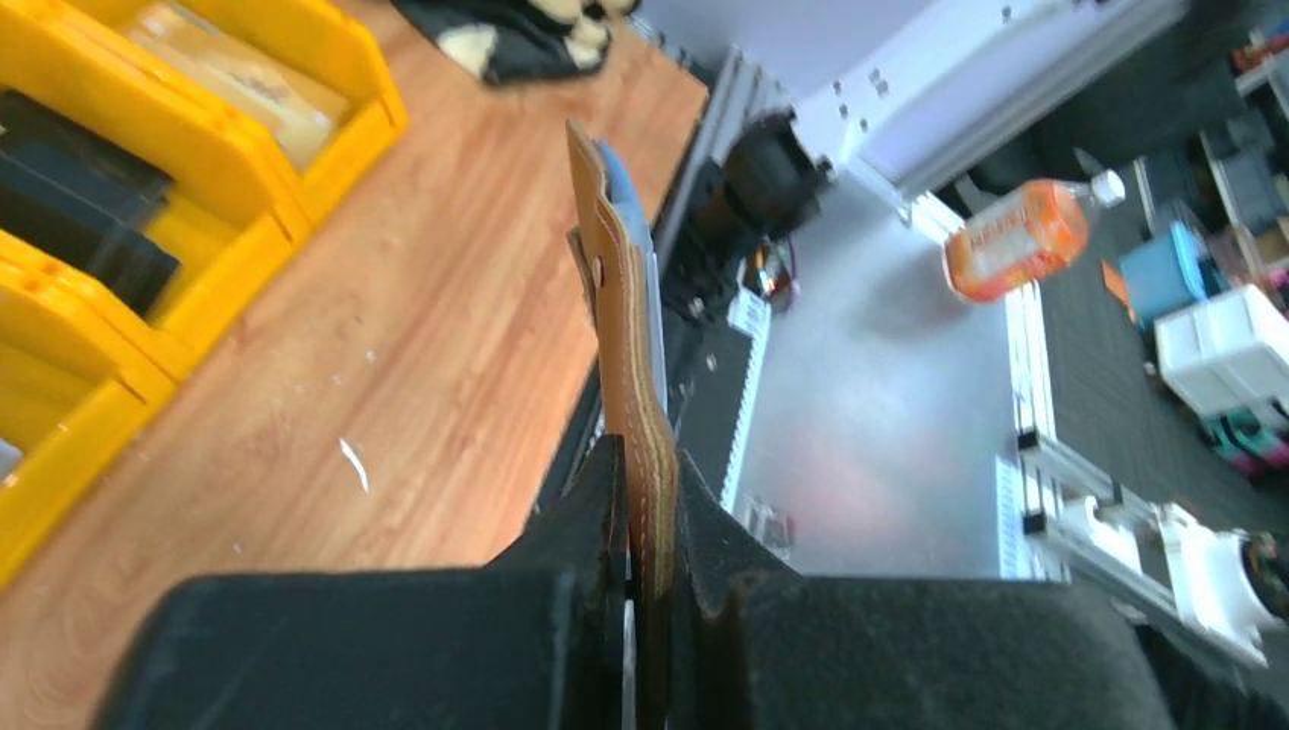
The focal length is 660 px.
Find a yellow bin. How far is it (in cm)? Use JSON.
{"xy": [82, 387], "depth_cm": 32.8}
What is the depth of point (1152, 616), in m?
0.799
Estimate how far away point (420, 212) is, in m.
0.478
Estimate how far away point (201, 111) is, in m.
0.342
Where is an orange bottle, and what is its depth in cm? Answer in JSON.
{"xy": [1022, 239], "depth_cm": 75.8}
